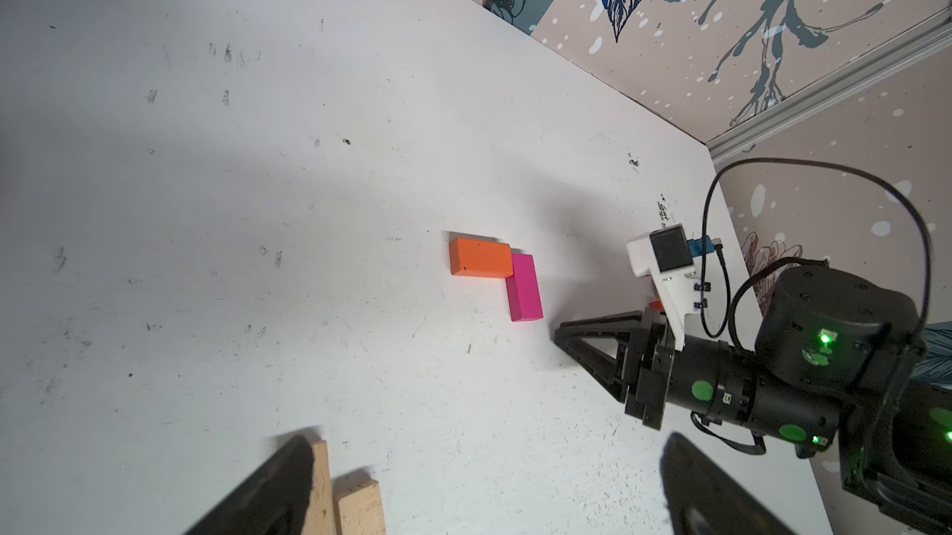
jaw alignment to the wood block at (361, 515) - 7.3 cm left, 14.1 cm down
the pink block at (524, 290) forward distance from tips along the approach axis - 22.2 cm
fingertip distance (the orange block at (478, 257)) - 22.7 cm
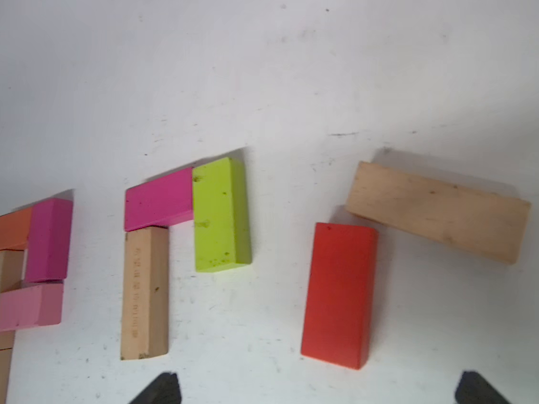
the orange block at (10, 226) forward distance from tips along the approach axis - 17.2 cm
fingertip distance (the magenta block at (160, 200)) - 16.3 cm
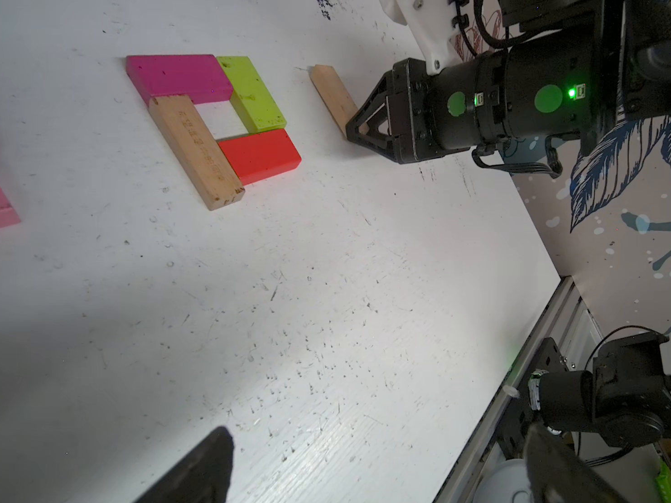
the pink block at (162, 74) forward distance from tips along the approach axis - 18.1 cm
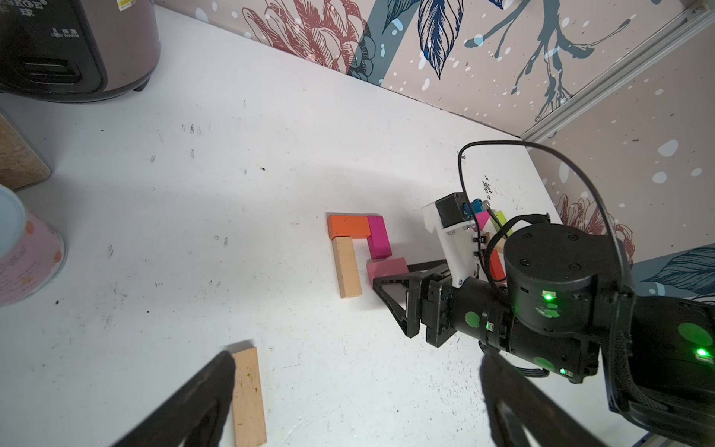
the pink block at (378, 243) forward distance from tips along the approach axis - 24.9 cm
